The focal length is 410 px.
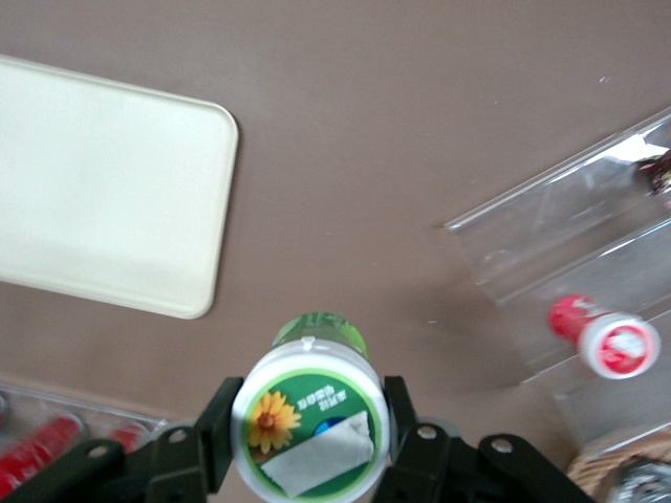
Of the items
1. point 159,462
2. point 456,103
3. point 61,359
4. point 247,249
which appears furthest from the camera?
point 61,359

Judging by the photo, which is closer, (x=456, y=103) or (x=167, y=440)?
(x=167, y=440)

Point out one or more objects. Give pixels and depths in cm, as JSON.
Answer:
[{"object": "lid", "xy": [310, 421], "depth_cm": 13.3}]

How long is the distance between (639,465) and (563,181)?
0.351 m

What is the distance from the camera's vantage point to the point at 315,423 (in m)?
0.133

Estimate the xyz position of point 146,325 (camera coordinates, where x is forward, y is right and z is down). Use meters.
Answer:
(0.531, -0.257, 0.097)

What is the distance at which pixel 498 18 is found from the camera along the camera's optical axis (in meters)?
0.457

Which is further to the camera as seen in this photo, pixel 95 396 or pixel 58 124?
pixel 95 396

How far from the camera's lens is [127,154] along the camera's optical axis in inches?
19.33

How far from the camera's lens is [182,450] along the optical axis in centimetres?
9.9

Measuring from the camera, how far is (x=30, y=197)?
50.3 cm

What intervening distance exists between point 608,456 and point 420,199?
39.1 cm

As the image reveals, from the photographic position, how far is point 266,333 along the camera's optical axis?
529mm

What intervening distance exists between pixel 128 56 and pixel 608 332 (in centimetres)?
57.9

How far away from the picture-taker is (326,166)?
490 millimetres

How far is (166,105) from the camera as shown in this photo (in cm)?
48.0

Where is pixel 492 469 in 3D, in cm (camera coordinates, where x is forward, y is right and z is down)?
(9.5, 3.6, 5.2)

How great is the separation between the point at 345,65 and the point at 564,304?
1.166 ft
